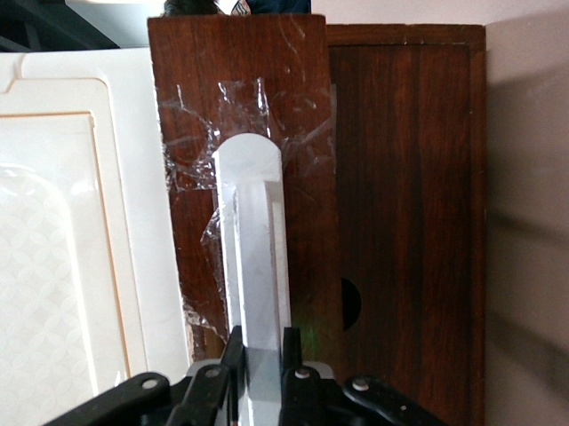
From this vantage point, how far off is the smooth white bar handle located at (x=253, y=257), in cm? That's 13.2 cm.
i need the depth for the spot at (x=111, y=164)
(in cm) Maybe 20.9 cm.
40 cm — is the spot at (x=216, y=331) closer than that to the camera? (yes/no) yes
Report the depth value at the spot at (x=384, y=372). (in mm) Estimated at 244 mm.
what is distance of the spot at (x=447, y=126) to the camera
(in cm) Around 22.3 cm.
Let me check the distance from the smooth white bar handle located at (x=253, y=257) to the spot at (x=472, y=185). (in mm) Roughly 174 mm.
